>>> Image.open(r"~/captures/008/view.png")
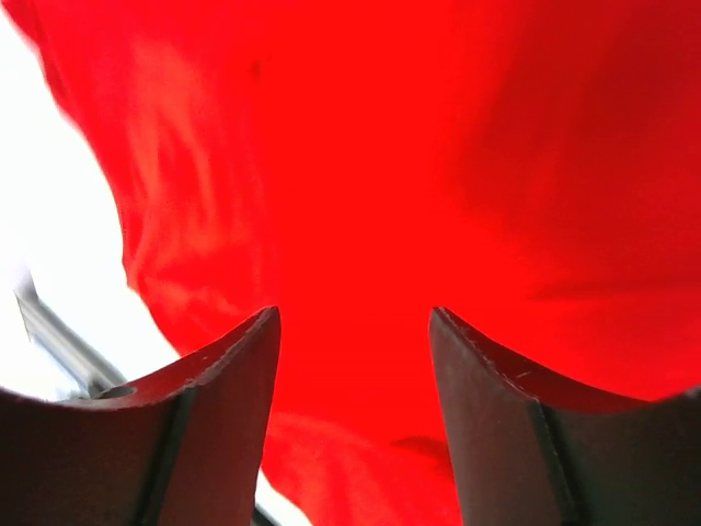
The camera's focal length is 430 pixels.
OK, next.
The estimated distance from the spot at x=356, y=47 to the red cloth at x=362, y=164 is 2.1 inches.
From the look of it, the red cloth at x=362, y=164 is 8.4 inches from the camera.
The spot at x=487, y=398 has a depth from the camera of 3.3 inches.
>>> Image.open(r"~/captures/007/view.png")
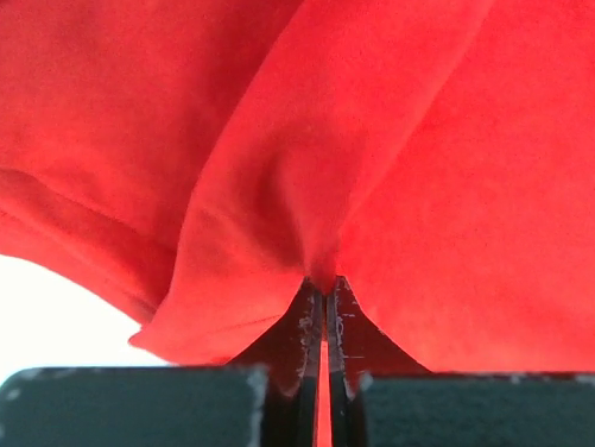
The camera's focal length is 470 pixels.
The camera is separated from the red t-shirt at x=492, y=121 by 5.6 inches.
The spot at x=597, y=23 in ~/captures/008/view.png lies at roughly 5.5 inches from the camera.
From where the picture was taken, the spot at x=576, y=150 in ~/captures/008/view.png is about 6.2 inches away.
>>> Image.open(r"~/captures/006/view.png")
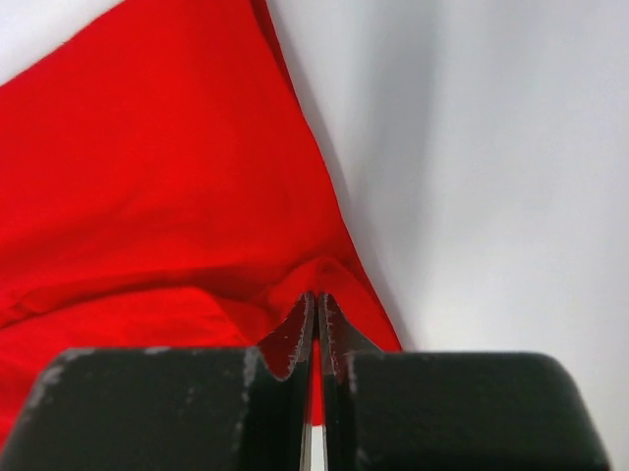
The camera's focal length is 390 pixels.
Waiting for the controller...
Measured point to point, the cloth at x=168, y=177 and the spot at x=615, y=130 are 7.2 inches apart.
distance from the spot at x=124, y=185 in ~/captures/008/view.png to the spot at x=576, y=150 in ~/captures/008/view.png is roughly 13.1 inches
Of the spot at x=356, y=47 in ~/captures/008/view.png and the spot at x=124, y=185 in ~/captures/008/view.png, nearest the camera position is the spot at x=356, y=47 in ~/captures/008/view.png.
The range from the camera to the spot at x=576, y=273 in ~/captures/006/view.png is 6.1 inches.
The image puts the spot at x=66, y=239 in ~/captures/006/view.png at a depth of 8.1 inches.
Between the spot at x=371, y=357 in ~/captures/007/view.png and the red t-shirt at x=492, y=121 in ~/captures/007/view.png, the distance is 3.7 inches.
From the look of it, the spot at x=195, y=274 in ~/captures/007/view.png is 6.3 inches from the camera.
